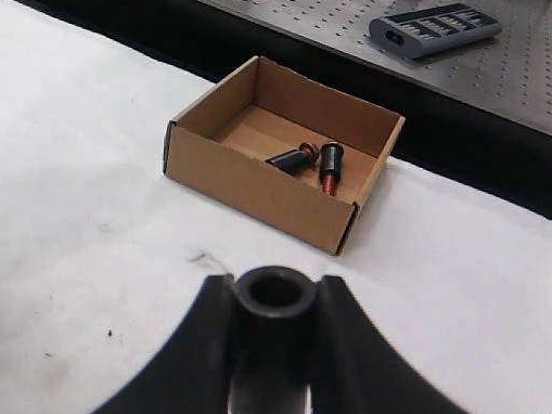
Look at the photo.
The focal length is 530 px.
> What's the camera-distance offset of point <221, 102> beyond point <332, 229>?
79 mm.
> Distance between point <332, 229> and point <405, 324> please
79 mm.
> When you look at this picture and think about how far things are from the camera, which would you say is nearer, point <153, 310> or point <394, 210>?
Point <153, 310>.
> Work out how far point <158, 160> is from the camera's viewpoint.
427 mm.
